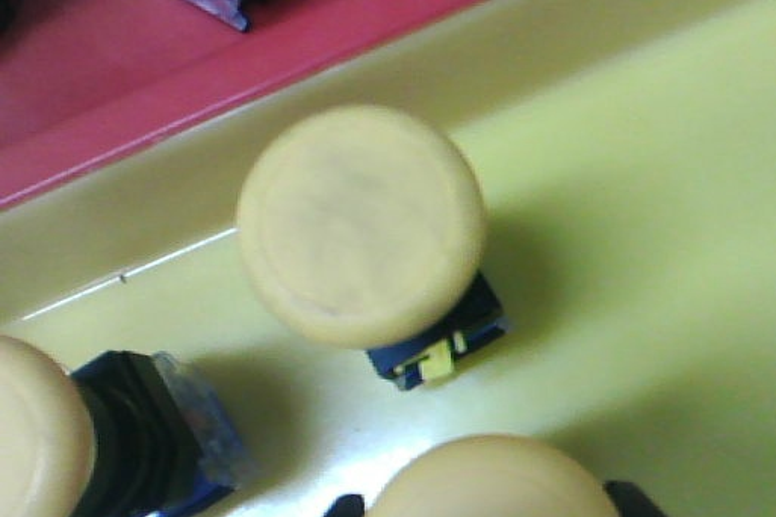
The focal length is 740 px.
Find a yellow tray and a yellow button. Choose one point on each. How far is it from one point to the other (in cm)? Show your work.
Yellow tray: at (723, 180), depth ≈ 18.5 cm
Yellow button: at (360, 209), depth ≈ 11.2 cm
Gap in the image plane ≈ 8.1 cm
Depth gap = 18.5 - 11.2 = 7.3 cm
Total distance = √(gap in the image plane² + depth gap²) = √(8.1² + 7.3²) = 10.9 cm
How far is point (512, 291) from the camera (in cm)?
18.5
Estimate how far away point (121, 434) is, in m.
0.141
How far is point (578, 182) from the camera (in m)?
0.188
